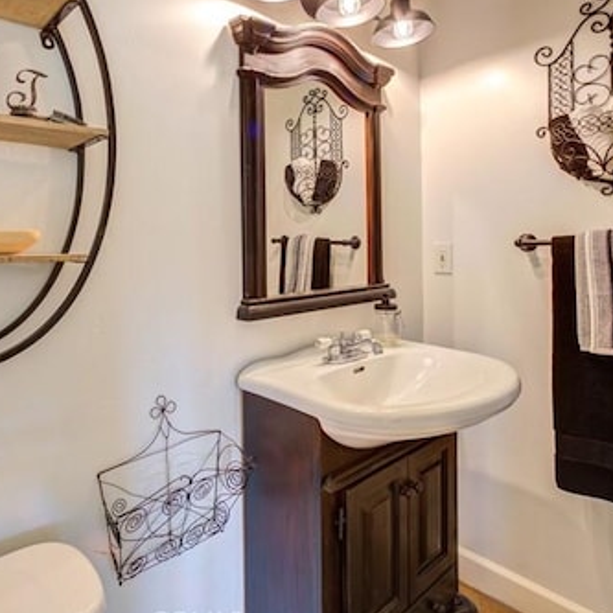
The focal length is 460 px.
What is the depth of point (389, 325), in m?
1.59
